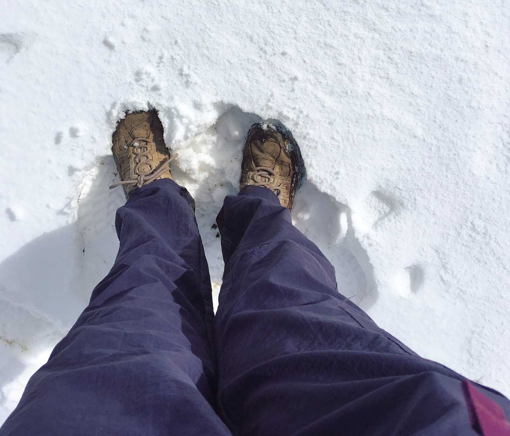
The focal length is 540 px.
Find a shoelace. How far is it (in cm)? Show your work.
Position in the image: (149, 175)
Endpoints: (109, 188), (177, 153)
Apparent span = sqrt((177 - 109)^2 + (188 - 153)^2) = 76 px
Actual span: about 14.3 cm
Depth = focal length * actual span / apparent span = 540 * 14.3 / 76 = 101.6 cm
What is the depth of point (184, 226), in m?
0.90
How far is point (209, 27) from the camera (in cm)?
97.1
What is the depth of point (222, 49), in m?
0.97
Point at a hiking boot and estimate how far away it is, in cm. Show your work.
Position in the image: (140, 151)
Endpoints: (139, 187), (141, 112)
Apparent span = sqrt((141 - 139)^2 + (187 - 112)^2) = 75 px
Actual span: about 14.3 cm
Depth = focal length * actual span / apparent span = 540 * 14.3 / 75 = 103.0 cm
